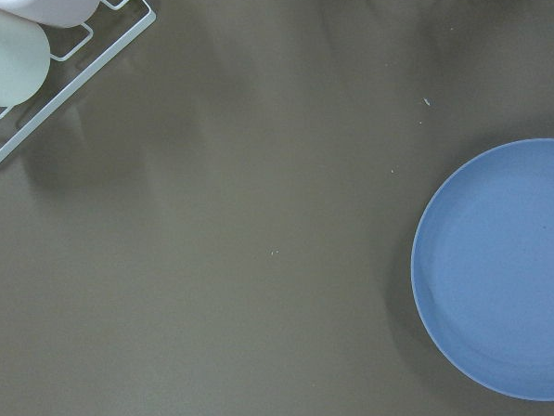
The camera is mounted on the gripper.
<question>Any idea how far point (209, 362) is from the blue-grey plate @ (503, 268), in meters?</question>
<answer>~0.288 m</answer>
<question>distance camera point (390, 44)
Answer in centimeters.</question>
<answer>~40.6 cm</answer>
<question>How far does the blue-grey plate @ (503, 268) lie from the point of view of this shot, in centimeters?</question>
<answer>~39.1 cm</answer>
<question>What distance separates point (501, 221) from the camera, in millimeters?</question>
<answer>~392 mm</answer>
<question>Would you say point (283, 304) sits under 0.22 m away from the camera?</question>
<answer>no</answer>
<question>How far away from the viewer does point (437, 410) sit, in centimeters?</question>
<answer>~39.7 cm</answer>
